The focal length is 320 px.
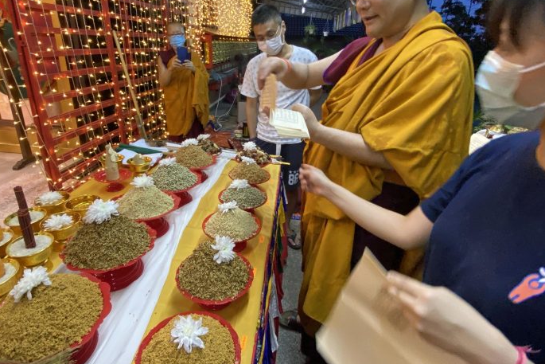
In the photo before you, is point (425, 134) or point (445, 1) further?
point (445, 1)

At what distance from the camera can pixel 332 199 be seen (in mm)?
1289

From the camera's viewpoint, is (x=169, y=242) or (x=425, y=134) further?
(x=169, y=242)

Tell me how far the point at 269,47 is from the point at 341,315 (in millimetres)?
2574

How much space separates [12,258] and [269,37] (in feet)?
8.29

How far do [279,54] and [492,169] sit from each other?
244 cm

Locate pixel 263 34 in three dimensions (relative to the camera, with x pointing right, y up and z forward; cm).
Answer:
(-9, 136, 284)

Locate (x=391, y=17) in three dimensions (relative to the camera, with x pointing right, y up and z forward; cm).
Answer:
(49, 68, 130)

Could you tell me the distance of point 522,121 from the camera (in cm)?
72

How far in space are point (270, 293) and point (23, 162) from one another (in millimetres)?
4180

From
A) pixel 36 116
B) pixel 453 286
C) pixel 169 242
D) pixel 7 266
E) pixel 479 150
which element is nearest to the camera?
pixel 453 286

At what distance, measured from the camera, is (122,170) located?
87.2 inches

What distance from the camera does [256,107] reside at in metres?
3.46

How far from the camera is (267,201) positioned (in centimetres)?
198

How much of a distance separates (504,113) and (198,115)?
3918 millimetres

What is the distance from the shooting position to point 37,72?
2578mm

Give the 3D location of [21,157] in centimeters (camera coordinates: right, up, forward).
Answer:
(-370, 37, 444)

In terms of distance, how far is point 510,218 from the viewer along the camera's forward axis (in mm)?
735

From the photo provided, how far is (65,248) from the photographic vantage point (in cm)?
121

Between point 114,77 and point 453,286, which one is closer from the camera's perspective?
point 453,286

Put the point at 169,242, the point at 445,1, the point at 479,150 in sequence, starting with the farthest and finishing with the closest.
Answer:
1. the point at 445,1
2. the point at 169,242
3. the point at 479,150

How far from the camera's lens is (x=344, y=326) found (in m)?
0.90

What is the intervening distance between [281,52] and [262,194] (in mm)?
1669
